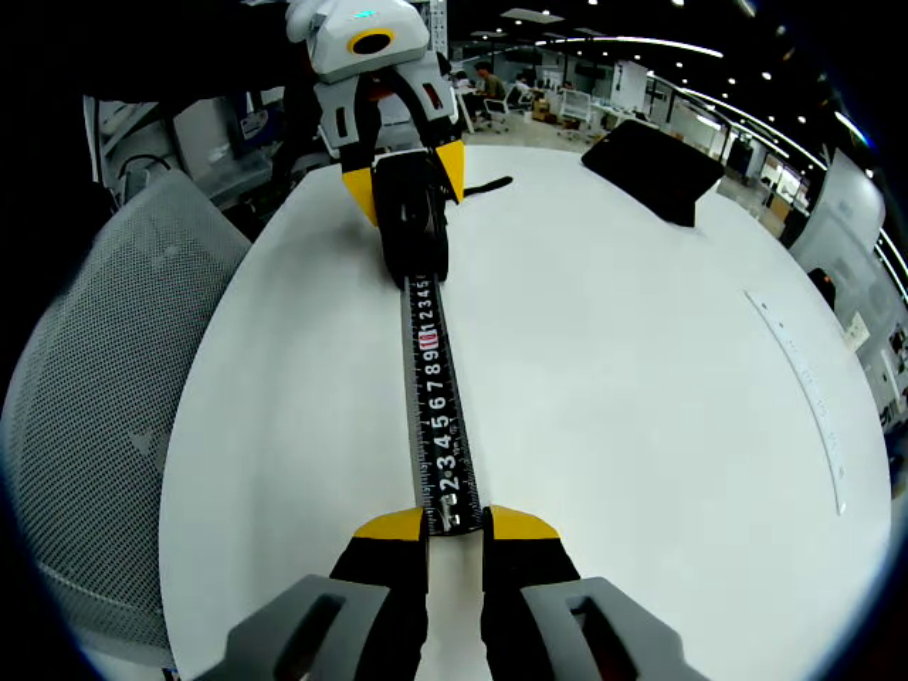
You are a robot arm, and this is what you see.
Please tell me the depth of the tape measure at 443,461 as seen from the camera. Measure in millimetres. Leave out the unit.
129

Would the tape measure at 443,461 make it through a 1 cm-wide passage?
no

